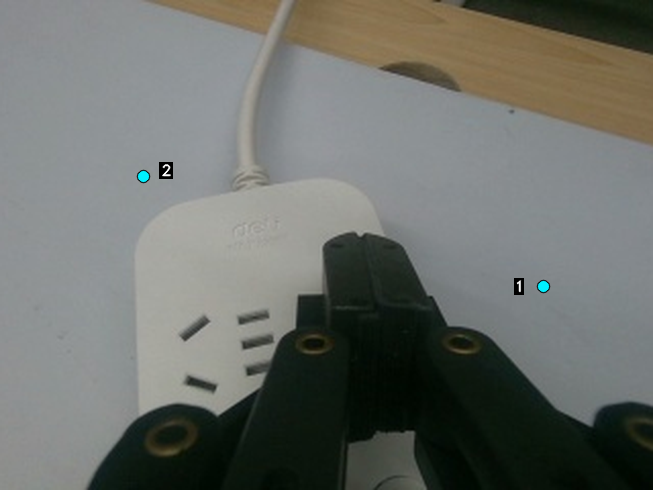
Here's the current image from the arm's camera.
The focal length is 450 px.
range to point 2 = 0.165 m.
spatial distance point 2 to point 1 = 0.147 m.
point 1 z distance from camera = 0.149 m.
